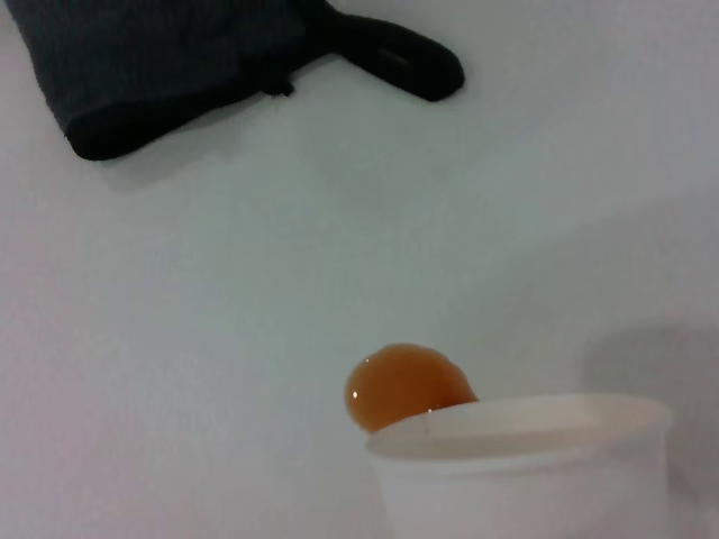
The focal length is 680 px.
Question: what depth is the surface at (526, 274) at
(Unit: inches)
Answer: about 8.7 in

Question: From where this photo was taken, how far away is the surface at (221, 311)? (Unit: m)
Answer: about 0.225 m

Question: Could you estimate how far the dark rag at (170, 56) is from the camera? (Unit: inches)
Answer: about 9.0 in

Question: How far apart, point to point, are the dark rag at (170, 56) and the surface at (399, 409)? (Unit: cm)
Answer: about 13.8 cm

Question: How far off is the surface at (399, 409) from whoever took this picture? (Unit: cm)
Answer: about 21.4 cm

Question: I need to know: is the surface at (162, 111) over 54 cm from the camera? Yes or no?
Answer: no

